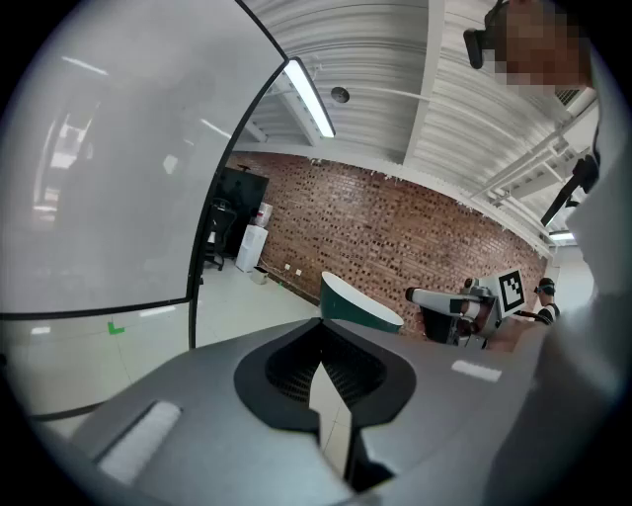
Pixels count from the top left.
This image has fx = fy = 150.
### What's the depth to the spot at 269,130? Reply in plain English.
That's 281 centimeters.

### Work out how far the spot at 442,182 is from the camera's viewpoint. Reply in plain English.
Roughly 184 centimeters.

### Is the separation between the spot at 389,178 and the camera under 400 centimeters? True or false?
true

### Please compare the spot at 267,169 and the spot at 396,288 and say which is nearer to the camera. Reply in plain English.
The spot at 396,288 is in front.

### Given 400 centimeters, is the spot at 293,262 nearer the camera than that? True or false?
true

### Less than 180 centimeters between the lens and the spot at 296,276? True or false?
false

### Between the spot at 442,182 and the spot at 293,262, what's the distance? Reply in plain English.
Roughly 282 centimeters.

